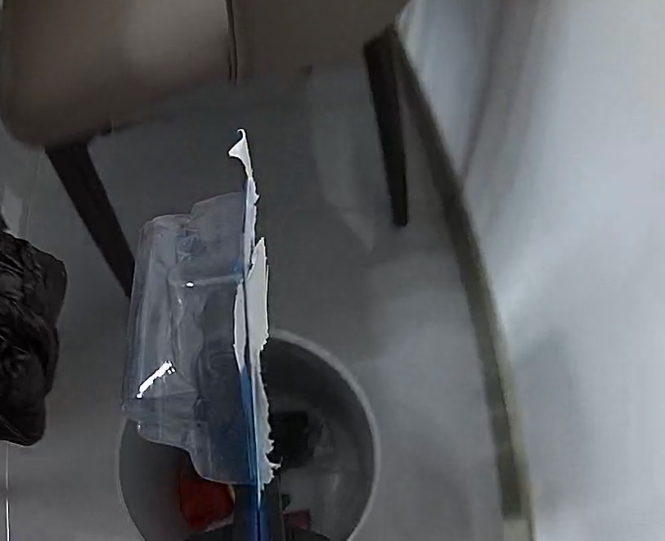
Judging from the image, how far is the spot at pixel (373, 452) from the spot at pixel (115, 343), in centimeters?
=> 48.7 cm
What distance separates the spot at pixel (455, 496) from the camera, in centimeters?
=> 62.7 cm
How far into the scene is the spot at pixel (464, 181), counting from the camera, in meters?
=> 0.747 m
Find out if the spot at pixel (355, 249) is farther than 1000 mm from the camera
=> no
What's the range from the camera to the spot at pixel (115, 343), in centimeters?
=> 71.2 cm
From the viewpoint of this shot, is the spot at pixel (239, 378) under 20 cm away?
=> yes
